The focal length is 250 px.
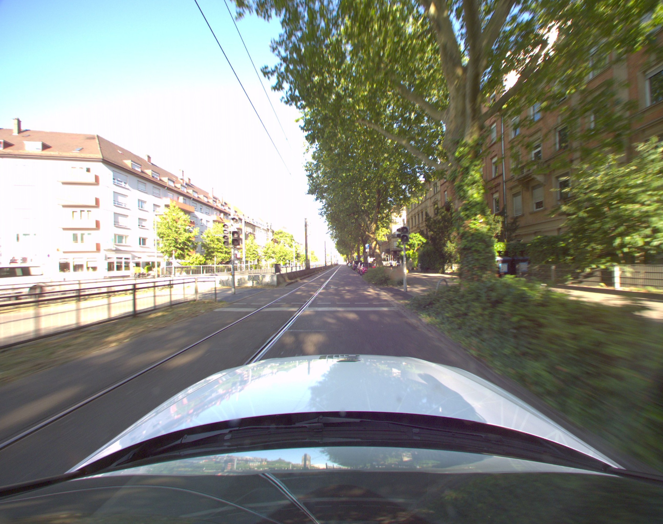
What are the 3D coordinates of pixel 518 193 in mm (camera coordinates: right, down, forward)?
(16072, -5833, 21905)

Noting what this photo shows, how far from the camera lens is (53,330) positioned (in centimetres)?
477

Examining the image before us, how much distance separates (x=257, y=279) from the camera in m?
16.4

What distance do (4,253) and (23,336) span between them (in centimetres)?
4330

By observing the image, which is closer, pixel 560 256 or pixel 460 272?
pixel 460 272

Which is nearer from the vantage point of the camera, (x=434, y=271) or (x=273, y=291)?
(x=273, y=291)

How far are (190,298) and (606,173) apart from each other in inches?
655

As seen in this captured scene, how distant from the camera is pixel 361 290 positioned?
12516mm

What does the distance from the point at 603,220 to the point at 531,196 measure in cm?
1406

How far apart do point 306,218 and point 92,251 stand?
27.9m

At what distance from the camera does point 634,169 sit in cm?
812

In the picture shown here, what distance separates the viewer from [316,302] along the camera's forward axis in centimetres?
864

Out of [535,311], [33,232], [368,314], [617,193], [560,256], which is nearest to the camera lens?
[535,311]

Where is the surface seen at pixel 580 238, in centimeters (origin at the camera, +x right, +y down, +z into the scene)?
(1013, -90, 1028)

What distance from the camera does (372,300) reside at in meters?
9.38

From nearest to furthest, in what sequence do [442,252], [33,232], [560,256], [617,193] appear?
[617,193]
[560,256]
[442,252]
[33,232]

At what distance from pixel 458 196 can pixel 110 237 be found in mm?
42751

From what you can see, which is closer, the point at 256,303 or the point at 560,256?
the point at 256,303

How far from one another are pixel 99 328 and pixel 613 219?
14.8m

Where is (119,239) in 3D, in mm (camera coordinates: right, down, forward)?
(-30497, -2920, 34921)

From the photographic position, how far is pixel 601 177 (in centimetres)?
1003

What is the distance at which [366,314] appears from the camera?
663 centimetres

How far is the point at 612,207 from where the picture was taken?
339 inches
